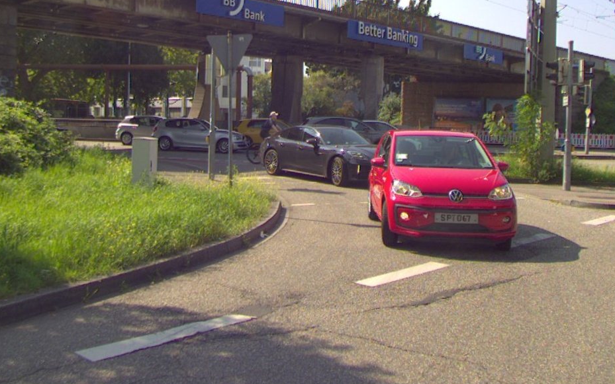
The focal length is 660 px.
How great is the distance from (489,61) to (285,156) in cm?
3086

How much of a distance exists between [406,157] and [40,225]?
18.4ft

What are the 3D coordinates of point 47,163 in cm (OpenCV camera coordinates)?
(-496, -51, 1210)

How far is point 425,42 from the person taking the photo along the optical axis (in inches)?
1556

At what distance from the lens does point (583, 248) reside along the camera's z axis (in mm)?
8541

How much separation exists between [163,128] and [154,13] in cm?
484

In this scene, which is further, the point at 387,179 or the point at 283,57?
the point at 283,57

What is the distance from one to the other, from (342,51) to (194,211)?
1284 inches

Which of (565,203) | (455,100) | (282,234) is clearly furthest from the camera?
(455,100)

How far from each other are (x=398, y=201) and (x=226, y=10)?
65.7 ft

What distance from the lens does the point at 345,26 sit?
3358 centimetres

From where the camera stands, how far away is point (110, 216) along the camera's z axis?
7.02 m

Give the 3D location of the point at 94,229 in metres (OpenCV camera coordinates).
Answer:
(-2.21, 0.38, 6.69)

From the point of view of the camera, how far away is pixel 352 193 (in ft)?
47.4

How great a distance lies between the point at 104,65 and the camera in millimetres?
52898

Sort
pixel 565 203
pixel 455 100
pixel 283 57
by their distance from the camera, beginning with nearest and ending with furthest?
pixel 565 203 < pixel 283 57 < pixel 455 100

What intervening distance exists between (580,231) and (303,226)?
3.96m

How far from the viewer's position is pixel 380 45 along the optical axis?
3634 cm

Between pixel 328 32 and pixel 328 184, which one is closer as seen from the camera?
pixel 328 184

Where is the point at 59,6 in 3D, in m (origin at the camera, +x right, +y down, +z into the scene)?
(-9.59, -6.87, 24.12)

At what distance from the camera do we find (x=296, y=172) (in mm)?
18652

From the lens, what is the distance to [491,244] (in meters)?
8.76

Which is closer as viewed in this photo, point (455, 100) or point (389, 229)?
point (389, 229)
